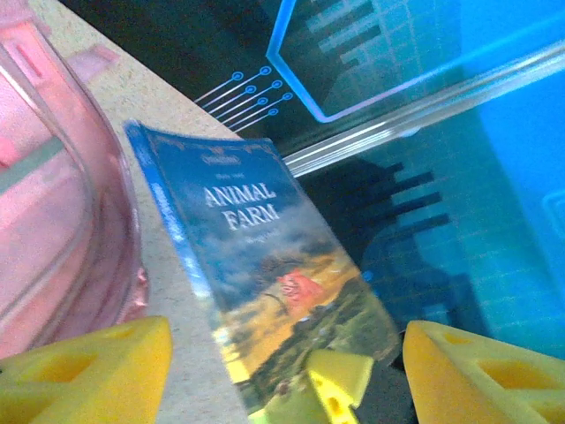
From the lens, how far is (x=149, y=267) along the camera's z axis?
35.9 cm

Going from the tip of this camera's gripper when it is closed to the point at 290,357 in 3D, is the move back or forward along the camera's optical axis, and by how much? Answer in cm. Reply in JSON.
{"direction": "forward", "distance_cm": 10.5}

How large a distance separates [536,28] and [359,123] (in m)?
0.312

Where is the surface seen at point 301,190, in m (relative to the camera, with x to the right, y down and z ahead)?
(0.017, -0.019, 0.307)

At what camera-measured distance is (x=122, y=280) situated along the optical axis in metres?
0.243

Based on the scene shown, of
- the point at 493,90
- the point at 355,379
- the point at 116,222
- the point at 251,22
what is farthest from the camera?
the point at 493,90

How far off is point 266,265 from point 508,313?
50.0 cm

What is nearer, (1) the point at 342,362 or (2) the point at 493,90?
(1) the point at 342,362

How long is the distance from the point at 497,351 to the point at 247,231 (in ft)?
0.569

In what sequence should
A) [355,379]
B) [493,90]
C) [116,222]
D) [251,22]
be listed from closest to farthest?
[355,379] < [116,222] < [251,22] < [493,90]

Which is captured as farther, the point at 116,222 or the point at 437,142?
the point at 437,142

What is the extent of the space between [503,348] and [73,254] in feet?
0.791

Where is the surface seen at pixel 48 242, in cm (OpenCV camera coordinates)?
(-14.8, 2.0, 21.4)

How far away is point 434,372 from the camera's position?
76 mm

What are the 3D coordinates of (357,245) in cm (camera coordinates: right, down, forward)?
(14.8, 6.7, 68.2)

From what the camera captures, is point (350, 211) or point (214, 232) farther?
point (350, 211)

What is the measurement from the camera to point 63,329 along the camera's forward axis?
8.33 inches

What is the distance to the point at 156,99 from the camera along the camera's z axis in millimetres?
464

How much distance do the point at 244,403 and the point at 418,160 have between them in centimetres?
60.4

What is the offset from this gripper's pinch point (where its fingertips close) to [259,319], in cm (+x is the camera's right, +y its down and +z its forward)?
(-1.5, 2.8, 10.5)

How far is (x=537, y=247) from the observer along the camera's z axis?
0.543 m

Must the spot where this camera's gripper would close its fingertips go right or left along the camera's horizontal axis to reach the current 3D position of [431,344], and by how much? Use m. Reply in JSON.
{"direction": "right", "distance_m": 0.032}

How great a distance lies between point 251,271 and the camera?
21.4cm

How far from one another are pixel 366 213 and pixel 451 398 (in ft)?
2.087

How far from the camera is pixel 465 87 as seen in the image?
62.9 centimetres

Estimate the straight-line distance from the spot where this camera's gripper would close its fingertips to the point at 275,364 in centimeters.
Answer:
10.8

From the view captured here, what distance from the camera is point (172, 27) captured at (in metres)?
0.431
